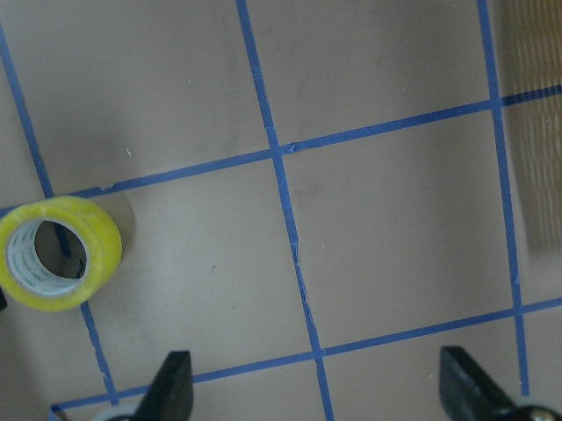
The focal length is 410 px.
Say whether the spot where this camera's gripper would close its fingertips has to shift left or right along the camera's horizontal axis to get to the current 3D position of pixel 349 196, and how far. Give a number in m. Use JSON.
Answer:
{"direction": "right", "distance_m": 0.060}

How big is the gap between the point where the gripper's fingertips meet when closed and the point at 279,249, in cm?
29.1

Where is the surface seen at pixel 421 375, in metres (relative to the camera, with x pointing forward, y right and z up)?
(0.487, 0.166, -0.196)

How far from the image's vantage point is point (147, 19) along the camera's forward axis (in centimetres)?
40.2

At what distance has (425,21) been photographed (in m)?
0.409

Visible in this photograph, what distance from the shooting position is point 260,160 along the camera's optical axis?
43.1 cm

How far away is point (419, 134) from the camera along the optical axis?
43.1 cm

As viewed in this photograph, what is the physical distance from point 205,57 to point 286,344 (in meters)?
0.326

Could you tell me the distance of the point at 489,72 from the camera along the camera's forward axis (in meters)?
0.421

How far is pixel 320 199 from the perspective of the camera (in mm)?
441

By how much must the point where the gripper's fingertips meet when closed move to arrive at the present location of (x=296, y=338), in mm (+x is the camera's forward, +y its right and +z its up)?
(311, 4, -89)

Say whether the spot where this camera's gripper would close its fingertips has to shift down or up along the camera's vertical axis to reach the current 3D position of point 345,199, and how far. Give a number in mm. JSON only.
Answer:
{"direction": "up", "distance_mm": 71}

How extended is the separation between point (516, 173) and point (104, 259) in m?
0.440

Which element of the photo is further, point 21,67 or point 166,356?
point 166,356

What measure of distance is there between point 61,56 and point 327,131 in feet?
0.912

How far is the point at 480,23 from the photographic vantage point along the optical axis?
41.1 cm

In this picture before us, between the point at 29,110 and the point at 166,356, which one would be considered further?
the point at 166,356

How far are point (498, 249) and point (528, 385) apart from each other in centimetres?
18.2

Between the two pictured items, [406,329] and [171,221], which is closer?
[171,221]

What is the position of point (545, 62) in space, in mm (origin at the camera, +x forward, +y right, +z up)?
(421, 274, 155)

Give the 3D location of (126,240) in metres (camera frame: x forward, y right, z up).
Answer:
(0.445, -0.170, -0.031)

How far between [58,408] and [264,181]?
36.2cm

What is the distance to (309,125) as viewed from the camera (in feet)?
1.397

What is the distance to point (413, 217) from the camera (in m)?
0.448

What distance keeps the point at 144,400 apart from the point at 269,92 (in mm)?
352
